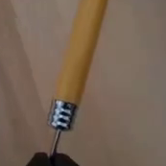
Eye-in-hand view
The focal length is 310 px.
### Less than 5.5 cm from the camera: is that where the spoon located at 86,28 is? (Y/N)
N

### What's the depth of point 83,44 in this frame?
I'd estimate 10.4 cm.

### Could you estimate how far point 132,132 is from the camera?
I'd estimate 12.9 cm.

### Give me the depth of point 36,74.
The camera is 13.4 cm from point 36,74.

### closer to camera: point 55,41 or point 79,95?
Point 79,95, by the look of it.

